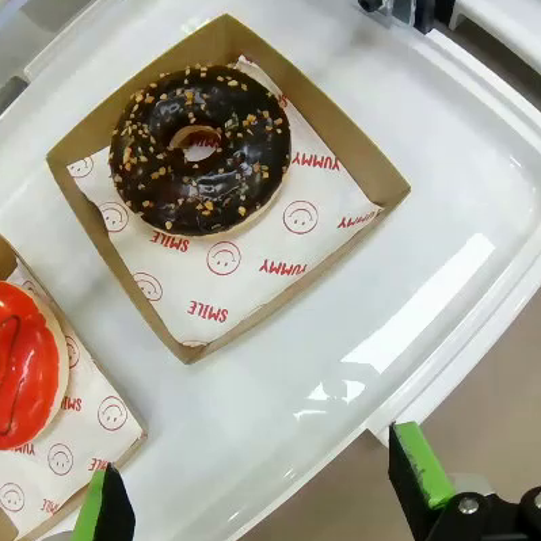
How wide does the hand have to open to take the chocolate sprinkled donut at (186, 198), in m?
0.087 m
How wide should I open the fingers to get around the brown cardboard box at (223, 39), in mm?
137 mm
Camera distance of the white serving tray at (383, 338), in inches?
8.9 in
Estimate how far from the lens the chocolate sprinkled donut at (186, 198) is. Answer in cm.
22.4 cm
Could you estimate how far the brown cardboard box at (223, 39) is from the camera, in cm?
24.0 cm
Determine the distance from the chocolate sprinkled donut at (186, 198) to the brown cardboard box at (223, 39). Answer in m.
0.095 m
